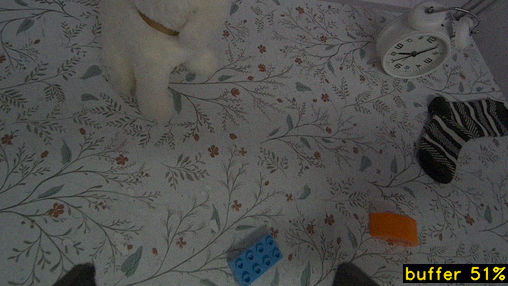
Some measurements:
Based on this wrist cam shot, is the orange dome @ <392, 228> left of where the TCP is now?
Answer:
Nope.
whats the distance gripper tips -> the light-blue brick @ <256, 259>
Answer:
24.6 cm.
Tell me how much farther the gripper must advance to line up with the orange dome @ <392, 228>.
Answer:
20.6 cm.
